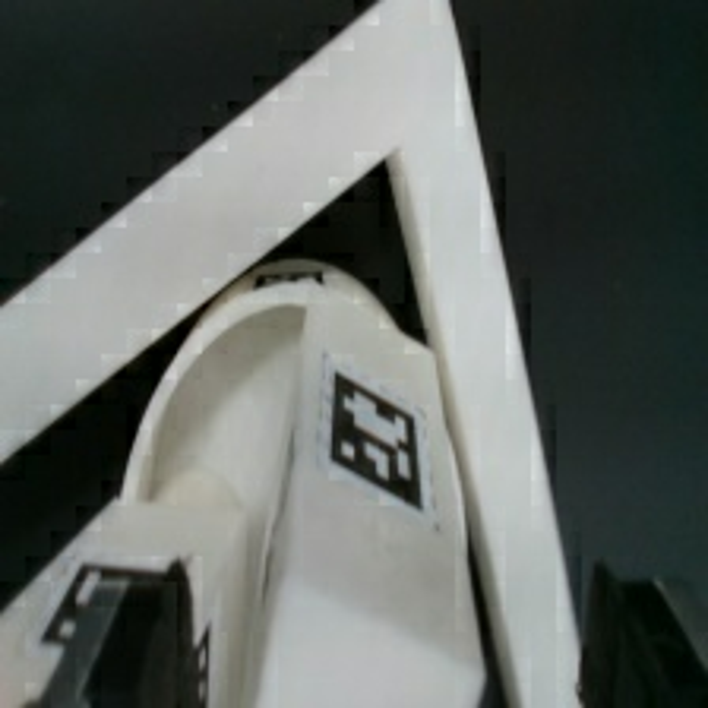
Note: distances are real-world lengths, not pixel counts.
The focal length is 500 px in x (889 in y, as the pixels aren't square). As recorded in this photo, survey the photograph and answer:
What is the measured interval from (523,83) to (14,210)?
0.159 metres

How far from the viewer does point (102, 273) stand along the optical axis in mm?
128

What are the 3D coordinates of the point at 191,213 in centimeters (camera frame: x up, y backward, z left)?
(2.0, -12.9, 4.3)

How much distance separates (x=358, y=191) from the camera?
158 mm

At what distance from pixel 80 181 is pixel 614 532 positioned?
0.193m

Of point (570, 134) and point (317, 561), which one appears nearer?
point (317, 561)

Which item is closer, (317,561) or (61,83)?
(317,561)

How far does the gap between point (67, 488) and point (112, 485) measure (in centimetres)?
1.3

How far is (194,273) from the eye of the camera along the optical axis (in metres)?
0.131

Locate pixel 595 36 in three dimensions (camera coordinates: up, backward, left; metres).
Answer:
(0.057, -0.162, -0.076)

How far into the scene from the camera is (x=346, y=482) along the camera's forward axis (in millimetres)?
90

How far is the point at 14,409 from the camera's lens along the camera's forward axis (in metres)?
0.129

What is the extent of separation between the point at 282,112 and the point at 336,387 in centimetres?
4.7

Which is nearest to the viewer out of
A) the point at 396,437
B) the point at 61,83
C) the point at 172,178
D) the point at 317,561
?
the point at 317,561

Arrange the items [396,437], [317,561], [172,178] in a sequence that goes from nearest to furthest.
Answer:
[317,561] < [396,437] < [172,178]

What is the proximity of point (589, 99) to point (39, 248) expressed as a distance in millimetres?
175

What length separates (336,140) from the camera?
131mm

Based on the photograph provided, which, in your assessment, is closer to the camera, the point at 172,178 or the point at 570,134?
the point at 172,178

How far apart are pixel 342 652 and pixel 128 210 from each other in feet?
0.287

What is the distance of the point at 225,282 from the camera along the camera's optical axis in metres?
0.134

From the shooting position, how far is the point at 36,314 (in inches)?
5.01

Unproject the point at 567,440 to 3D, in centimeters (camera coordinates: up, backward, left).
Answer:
(-1.9, -17.8, -7.4)

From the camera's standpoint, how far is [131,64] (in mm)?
149
